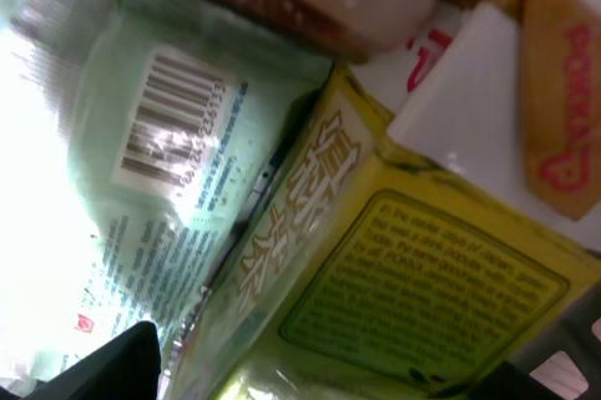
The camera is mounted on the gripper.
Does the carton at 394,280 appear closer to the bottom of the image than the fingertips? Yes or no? No.
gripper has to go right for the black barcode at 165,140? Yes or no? No.
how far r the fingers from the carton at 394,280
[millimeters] 48
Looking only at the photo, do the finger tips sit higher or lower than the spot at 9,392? Higher.
